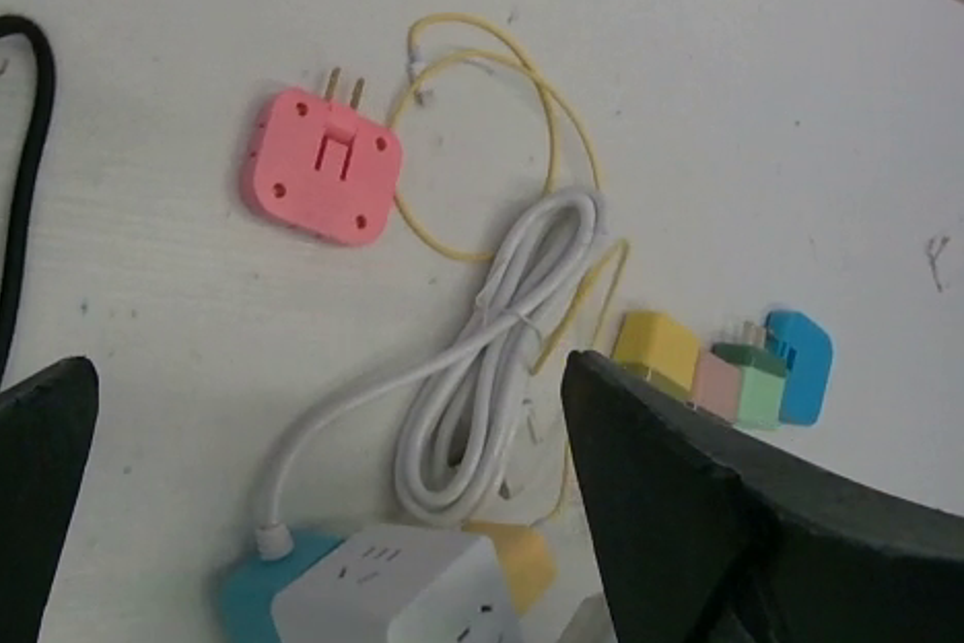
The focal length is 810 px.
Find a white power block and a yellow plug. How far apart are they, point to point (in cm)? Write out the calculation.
White power block: at (400, 629), depth ≈ 24.0 cm
Yellow plug: at (520, 547), depth ≈ 36.1 cm
Difference across the image ≈ 6.2 cm
Depth difference = 36.1 - 24.0 = 12.1 cm
Distance = sqrt(difference across the image^2 + depth difference^2) = sqrt(6.2^2 + 12.1^2) = 13.6 cm
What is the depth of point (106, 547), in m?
0.29
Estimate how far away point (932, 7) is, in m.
0.66
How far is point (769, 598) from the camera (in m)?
0.08
